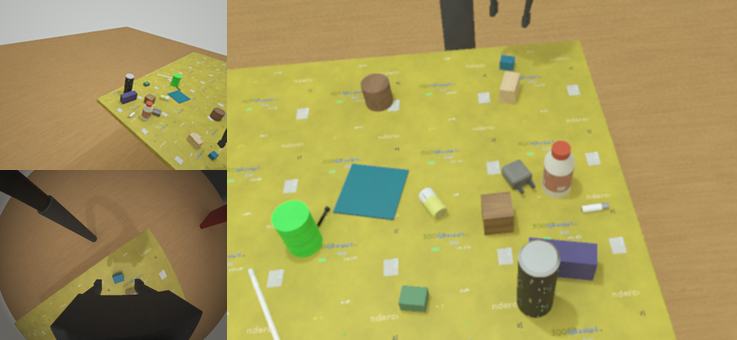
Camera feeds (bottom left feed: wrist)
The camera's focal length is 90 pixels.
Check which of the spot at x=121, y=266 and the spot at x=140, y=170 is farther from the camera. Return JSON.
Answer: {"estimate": "spot at x=140, y=170"}
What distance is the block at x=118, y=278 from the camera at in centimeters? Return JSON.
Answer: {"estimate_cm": 24.0}
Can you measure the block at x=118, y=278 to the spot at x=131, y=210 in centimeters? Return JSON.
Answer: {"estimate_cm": 115.7}
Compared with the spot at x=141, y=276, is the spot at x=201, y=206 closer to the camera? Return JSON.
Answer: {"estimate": false}
